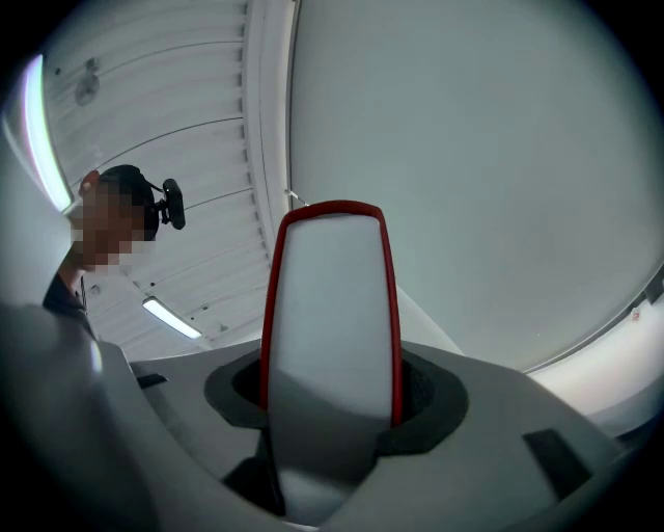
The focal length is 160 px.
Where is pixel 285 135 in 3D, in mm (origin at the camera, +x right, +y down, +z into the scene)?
(-383, -1073, 1075)

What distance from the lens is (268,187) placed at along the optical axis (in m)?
1.450

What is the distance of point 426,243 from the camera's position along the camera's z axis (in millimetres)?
625

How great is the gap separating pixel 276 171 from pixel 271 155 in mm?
161

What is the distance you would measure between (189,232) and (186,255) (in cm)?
32.6

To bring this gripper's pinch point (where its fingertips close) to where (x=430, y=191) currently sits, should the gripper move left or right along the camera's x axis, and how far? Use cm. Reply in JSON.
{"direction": "right", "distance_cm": 39.3}

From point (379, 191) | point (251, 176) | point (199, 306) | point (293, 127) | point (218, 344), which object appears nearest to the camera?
point (379, 191)

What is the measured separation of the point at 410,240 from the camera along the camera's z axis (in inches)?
27.10

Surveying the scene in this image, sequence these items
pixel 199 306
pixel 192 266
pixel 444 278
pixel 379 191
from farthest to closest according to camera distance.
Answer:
1. pixel 199 306
2. pixel 192 266
3. pixel 379 191
4. pixel 444 278

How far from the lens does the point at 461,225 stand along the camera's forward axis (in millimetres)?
474

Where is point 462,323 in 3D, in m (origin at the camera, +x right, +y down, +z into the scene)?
(0.625, 0.290, 0.589)

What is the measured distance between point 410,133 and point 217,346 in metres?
4.494

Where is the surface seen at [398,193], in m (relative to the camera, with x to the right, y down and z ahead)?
(0.303, -0.310, 0.635)

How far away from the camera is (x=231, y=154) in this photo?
1174mm

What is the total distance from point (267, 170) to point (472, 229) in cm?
161.5

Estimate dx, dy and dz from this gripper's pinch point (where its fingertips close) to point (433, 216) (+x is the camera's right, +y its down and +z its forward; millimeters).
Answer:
(418, -240, 446)

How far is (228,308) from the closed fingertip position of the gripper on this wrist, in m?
3.214

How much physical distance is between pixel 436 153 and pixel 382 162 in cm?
25.1

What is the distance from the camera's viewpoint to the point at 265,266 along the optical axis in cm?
250.8

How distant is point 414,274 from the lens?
0.743 metres

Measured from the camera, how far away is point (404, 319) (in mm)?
953

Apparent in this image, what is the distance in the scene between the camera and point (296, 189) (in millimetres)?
1400

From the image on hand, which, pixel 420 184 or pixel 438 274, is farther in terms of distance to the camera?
pixel 438 274

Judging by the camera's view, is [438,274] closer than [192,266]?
Yes

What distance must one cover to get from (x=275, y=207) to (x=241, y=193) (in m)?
0.425

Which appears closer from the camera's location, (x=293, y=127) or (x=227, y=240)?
(x=293, y=127)

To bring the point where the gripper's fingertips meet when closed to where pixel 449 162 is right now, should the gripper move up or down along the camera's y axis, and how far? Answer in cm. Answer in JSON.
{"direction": "up", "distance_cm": 40.3}
